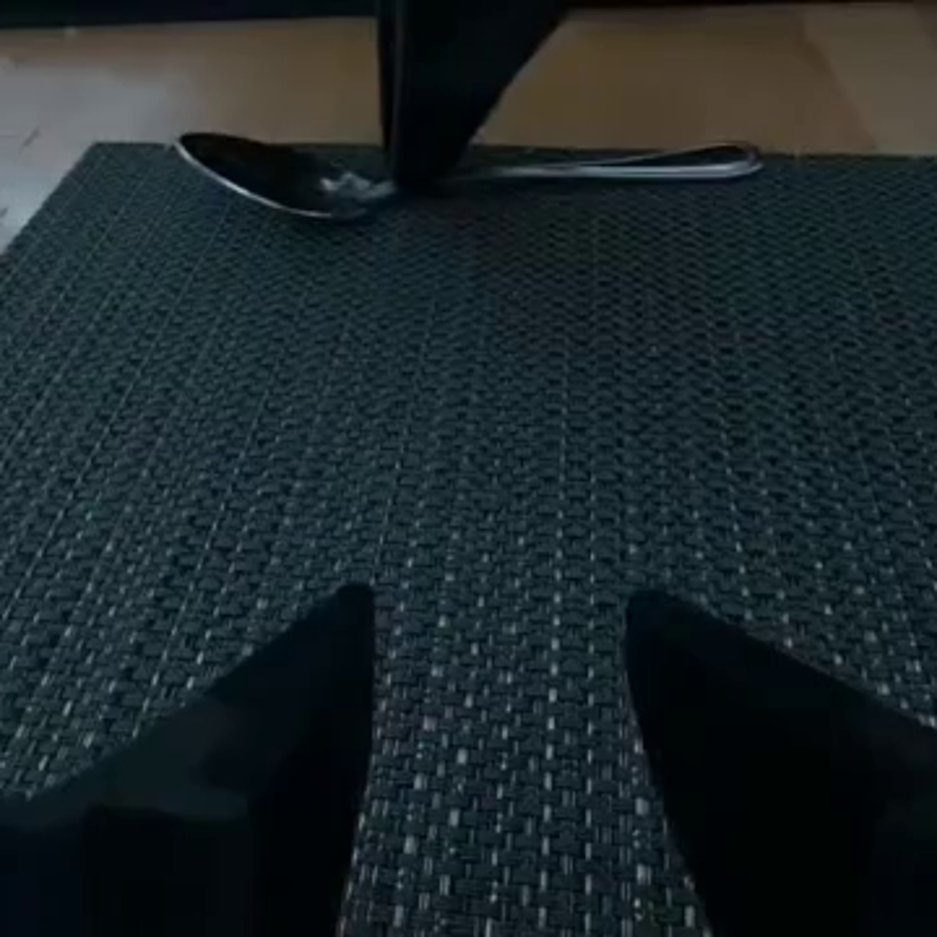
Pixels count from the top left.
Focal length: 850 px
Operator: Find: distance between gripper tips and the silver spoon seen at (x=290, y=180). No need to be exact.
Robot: approx. 20 centimeters
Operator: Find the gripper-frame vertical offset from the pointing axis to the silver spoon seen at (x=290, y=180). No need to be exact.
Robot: up 5 centimeters
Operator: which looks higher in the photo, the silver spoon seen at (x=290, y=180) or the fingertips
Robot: the silver spoon seen at (x=290, y=180)
